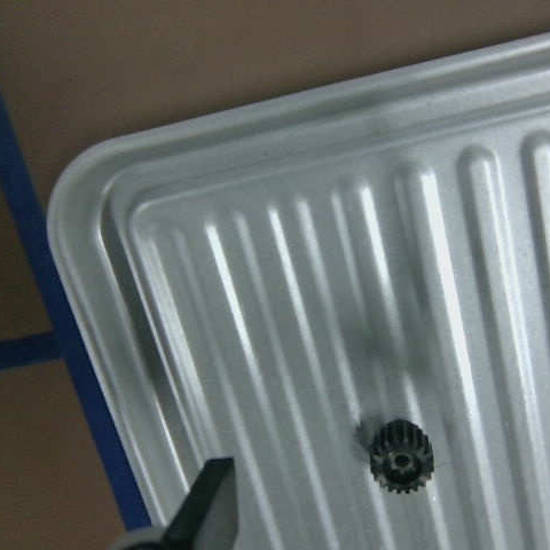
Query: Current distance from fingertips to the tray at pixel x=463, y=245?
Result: About 0.072 m
